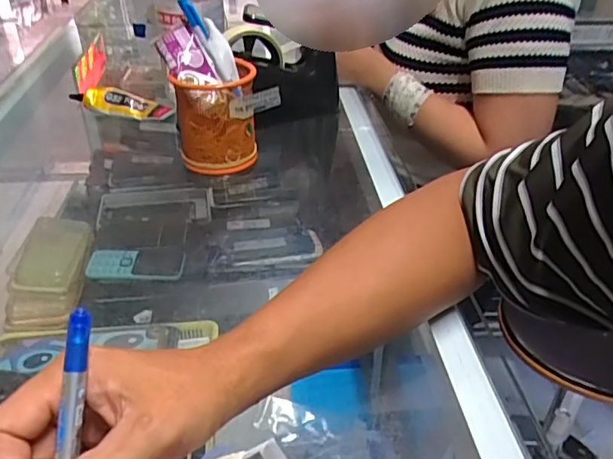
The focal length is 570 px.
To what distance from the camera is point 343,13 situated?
2.210 feet

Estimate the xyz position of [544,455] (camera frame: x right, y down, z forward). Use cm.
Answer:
(54.1, 51.6, 129.8)

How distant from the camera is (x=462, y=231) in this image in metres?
0.389

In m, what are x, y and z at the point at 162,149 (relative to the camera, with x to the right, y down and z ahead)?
(-0.257, -0.143, 1.017)

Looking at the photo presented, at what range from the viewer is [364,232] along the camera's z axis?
0.391m

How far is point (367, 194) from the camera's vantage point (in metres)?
0.940

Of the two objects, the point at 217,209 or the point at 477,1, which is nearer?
the point at 477,1

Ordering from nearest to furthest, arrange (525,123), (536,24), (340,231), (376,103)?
1. (536,24)
2. (525,123)
3. (376,103)
4. (340,231)

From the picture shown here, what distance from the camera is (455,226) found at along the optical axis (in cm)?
39.0

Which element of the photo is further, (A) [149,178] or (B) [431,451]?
(A) [149,178]

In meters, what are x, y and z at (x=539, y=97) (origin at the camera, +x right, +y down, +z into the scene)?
(0.264, -0.150, 0.646)

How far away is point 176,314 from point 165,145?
0.339 meters

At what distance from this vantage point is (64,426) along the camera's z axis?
0.255 meters

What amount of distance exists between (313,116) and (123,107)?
229 mm

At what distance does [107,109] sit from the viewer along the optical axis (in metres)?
0.695

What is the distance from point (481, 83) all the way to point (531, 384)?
113.3cm

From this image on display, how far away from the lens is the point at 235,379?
31.0cm

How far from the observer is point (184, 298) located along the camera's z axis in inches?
31.68

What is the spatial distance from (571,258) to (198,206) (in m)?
0.653

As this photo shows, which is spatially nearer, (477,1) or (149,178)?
(477,1)

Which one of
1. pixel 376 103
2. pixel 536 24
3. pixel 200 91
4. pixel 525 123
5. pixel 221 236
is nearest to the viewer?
pixel 200 91

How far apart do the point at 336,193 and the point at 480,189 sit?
1.619 ft

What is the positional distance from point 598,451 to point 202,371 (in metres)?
1.490
